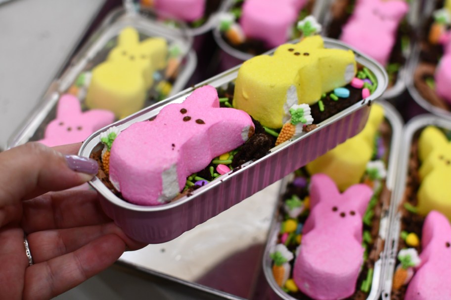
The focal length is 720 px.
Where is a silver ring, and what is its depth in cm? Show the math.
Pixel: (27, 251)
Edges: (24, 236), (31, 265)
Apparent span = sqrt((31 - 24)**2 + (265 - 236)**2) = 30 px
Actual span ~ 1.5 cm
Depth = focal length * actual span / apparent span = 720 * 1.5 / 30 = 36.0 cm
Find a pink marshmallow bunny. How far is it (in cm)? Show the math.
Pixel: (174, 146)
Edges: (113, 184), (239, 110)
Apparent span = sqrt((239 - 113)**2 + (184 - 110)**2) = 146 px
Actual span ~ 6.9 cm
Depth = focal length * actual span / apparent span = 720 * 6.9 / 146 = 34.0 cm
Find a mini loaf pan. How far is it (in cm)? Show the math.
Pixel: (235, 179)
Edges: (111, 216), (385, 86)
Apparent span = sqrt((385 - 111)**2 + (216 - 86)**2) = 303 px
Actual span ~ 15.0 cm
Depth = focal length * actual span / apparent span = 720 * 15.0 / 303 = 35.6 cm
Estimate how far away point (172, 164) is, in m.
0.331
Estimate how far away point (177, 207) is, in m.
0.333
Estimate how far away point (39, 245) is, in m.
0.380
